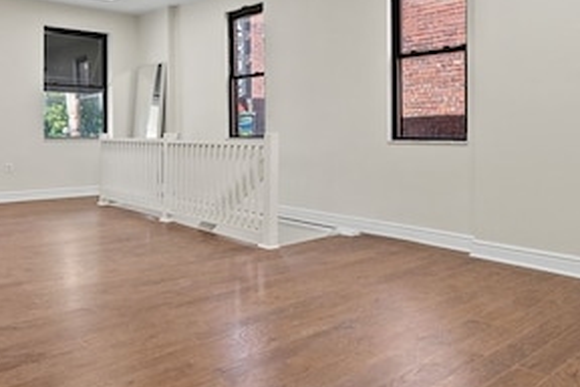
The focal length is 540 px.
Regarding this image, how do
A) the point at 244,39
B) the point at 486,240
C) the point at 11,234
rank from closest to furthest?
the point at 486,240 < the point at 11,234 < the point at 244,39

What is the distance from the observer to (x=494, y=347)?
2.44 metres

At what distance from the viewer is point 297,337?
2.56 meters

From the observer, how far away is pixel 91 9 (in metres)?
7.52

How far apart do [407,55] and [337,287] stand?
7.72 ft

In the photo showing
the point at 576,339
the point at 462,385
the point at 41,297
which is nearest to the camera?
the point at 462,385

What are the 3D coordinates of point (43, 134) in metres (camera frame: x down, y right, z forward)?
(-0.85, -3.38, 7.37)

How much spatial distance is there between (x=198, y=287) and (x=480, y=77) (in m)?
2.50

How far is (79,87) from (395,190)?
205 inches

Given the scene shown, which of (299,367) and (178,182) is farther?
(178,182)

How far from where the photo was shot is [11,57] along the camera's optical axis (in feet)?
22.8

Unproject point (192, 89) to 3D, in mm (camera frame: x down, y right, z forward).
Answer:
(-1460, -1348, 7341)

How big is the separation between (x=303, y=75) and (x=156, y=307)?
336 cm

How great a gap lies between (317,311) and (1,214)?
15.4 feet

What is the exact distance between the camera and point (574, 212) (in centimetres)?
354

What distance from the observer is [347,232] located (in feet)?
16.5

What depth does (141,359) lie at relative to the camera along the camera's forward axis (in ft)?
7.63

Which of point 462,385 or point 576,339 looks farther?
point 576,339

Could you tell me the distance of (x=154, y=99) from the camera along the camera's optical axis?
25.7 ft

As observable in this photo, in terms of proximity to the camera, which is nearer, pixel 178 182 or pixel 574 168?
pixel 574 168

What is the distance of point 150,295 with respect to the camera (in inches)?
126

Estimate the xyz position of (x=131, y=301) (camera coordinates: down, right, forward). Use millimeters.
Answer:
(573, -872, 3088)

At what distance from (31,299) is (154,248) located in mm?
1341
